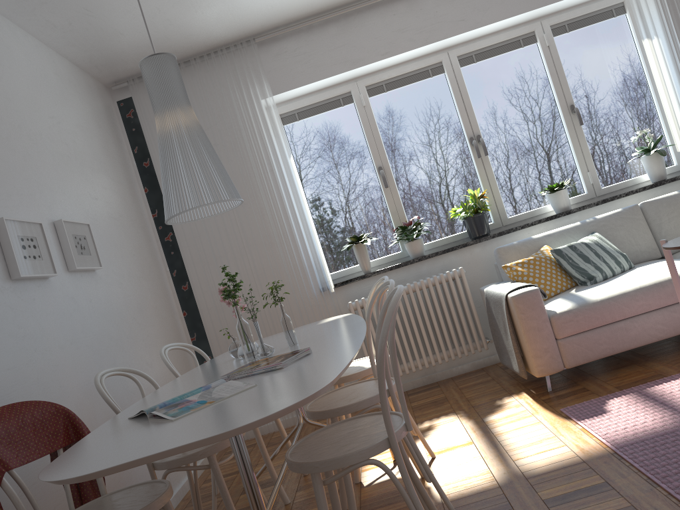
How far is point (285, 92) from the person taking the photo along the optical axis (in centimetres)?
451

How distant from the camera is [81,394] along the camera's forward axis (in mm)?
2823

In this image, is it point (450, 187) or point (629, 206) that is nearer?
point (629, 206)

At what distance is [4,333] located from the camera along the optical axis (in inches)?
94.5

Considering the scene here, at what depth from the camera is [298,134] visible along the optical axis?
4.75 m

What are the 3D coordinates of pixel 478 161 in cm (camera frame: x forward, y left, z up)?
(465, -109, 82)

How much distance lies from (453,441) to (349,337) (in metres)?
1.21

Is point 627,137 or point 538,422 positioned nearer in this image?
point 538,422

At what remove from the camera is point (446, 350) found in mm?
4292

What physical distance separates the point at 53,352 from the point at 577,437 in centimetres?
239

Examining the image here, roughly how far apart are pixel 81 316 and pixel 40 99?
130cm

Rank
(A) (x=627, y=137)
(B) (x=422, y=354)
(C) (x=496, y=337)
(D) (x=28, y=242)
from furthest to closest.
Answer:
(A) (x=627, y=137) → (B) (x=422, y=354) → (C) (x=496, y=337) → (D) (x=28, y=242)

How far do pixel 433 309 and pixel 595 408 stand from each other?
1.73 metres

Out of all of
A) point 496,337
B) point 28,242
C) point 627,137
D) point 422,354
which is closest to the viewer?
point 28,242

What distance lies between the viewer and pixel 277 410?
1278 mm

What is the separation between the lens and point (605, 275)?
12.0ft

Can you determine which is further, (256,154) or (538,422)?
(256,154)

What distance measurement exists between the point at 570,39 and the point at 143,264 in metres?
3.70

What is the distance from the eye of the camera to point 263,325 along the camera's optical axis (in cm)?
446

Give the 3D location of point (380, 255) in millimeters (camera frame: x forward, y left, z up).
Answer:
(4726, -322, 75)

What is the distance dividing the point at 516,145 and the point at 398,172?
0.96 meters

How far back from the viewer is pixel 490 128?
15.4ft

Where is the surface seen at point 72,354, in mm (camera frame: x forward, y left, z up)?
(2856, 1296, -435)
